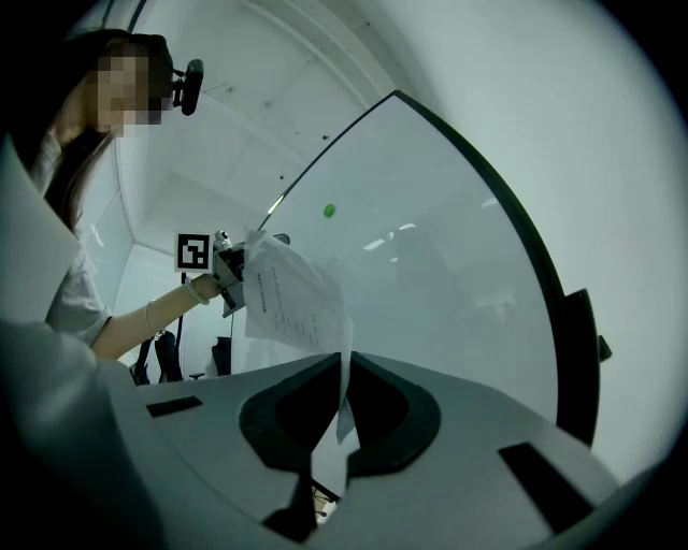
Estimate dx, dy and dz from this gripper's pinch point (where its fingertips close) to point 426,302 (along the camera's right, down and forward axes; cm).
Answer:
(9.4, -2.0, 5.6)

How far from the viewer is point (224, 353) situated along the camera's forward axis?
196.0 cm

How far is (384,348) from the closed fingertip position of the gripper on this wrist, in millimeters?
100

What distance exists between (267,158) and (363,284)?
2.906 m

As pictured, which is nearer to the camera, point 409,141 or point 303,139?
point 409,141

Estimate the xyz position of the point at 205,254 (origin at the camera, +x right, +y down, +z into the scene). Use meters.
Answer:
(-0.210, -0.027, 0.198)

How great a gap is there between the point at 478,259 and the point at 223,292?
0.363 metres

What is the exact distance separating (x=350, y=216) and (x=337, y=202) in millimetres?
70

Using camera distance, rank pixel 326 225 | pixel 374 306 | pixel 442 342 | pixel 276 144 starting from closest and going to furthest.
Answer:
pixel 442 342, pixel 374 306, pixel 326 225, pixel 276 144

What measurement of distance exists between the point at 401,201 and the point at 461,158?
0.104 m

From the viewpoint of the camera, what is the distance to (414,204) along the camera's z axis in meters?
0.201

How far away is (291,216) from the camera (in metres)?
0.493

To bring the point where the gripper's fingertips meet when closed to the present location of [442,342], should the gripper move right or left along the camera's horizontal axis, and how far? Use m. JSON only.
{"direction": "right", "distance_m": 0.103}

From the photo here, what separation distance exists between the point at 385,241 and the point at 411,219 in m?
0.045

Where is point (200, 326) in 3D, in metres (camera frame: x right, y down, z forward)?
(-2.368, 0.883, 2.043)

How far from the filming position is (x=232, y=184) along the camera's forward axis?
2378mm

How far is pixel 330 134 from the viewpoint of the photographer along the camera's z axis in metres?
1.904

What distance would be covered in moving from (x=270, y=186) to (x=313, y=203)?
291.1 centimetres

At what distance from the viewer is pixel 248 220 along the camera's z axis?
3.067 m

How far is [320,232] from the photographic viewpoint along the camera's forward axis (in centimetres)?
34.3

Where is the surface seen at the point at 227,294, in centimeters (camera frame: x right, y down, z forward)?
(-20.5, 4.0, 24.3)

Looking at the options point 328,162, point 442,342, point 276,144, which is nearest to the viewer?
point 442,342

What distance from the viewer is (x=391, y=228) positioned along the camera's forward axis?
0.716ft

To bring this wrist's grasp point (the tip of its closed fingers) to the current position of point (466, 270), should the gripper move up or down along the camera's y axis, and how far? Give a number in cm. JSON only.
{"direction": "up", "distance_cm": 5.5}

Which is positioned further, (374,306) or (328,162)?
(328,162)

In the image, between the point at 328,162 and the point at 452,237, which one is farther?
the point at 328,162

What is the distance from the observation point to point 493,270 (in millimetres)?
122
